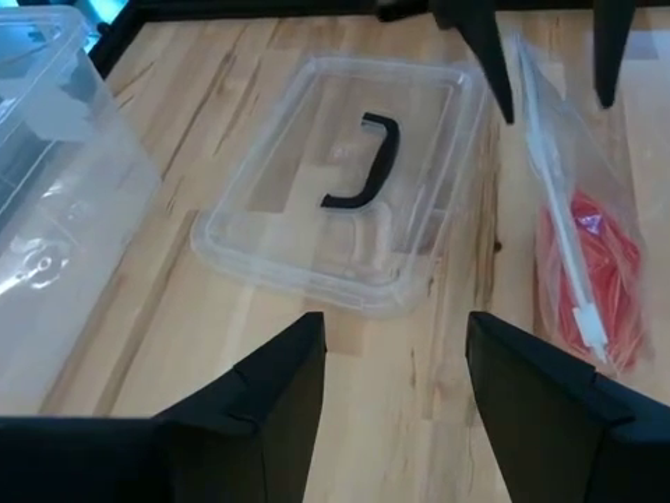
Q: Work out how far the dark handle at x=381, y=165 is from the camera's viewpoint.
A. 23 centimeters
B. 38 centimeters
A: B
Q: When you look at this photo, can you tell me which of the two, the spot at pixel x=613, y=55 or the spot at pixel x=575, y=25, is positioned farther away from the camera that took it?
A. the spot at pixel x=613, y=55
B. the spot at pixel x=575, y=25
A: B
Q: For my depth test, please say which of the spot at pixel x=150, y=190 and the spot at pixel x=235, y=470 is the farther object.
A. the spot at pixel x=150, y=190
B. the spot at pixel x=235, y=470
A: A
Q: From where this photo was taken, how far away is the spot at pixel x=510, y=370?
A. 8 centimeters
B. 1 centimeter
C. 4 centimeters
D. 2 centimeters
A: A
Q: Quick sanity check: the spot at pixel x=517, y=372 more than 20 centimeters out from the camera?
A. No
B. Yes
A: A
